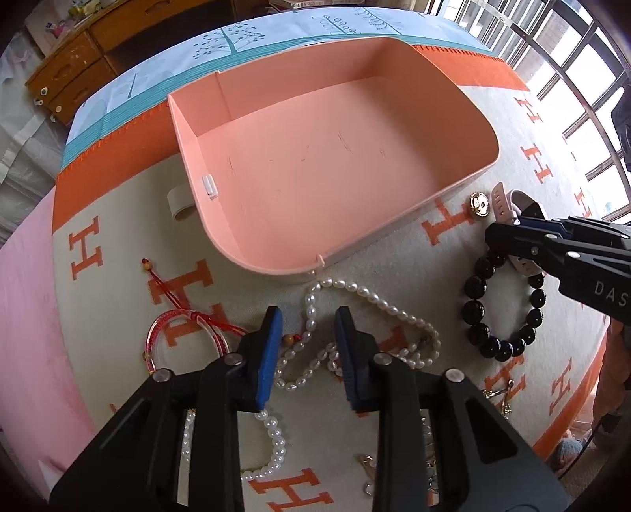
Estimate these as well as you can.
Judging by depth only, is the watch seen at <503, 203> nearer to the viewer than the empty pink box seen at <420, 108>? Write 1 for yes and 0 for no. 1
Nearer to camera: the spot at <405, 153>, or the spot at <508, 246>? The spot at <508, 246>.
Tell me the distance between the camera and the spot at <125, 197>. Roughly is fine. Roughly 6 inches.
Is the separation between the spot at <499, 370> and the camera under 2 inches? Write 1 for yes and 0 for no. 0
Can you measure the empty pink box seen at <420, 108> to the watch seen at <503, 203>? Roughly is fine. Roughly 4 inches.
Check whether the spot at <348, 320> lies at a greater depth than the spot at <235, 137>. Write 1 for yes and 0 for no. 0
